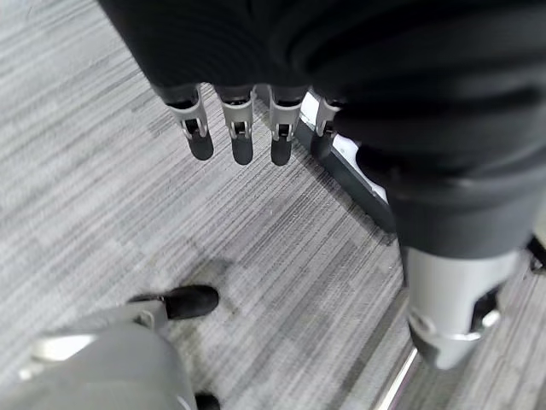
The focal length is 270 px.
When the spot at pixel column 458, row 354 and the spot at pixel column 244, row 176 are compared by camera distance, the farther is the spot at pixel column 244, row 176.
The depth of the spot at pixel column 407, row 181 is 69 mm.
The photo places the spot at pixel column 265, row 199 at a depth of 688 mm.
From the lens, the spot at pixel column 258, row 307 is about 638 mm away.
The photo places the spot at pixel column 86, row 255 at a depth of 556 mm.
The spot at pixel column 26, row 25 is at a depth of 590 mm.
